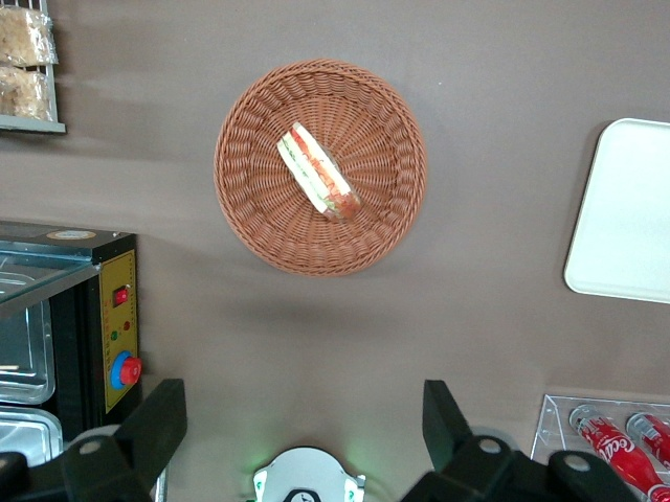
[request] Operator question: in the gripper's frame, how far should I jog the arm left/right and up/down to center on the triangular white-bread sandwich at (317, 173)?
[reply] Left: 1.1 cm, up: 9.8 cm.
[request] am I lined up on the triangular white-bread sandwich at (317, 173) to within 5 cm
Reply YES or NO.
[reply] NO
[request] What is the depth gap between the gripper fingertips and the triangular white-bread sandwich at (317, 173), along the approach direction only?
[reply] Roughly 36.7 cm.
